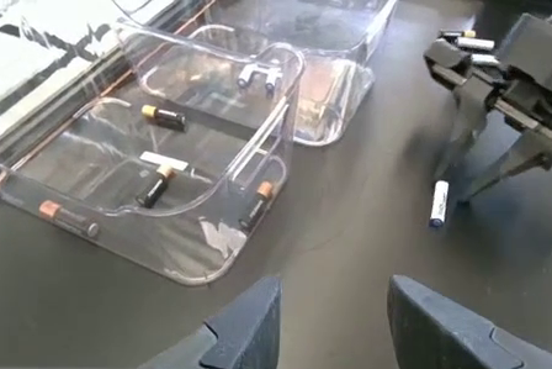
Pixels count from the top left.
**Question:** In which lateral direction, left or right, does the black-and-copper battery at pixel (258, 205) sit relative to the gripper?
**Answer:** left

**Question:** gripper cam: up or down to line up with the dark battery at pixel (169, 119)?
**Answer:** up

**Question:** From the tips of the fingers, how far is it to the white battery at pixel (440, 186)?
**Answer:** 26cm

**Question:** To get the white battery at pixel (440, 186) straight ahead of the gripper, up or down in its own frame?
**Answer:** down

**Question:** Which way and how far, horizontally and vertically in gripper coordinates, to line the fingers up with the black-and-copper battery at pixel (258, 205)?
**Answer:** left: 4cm, then down: 4cm

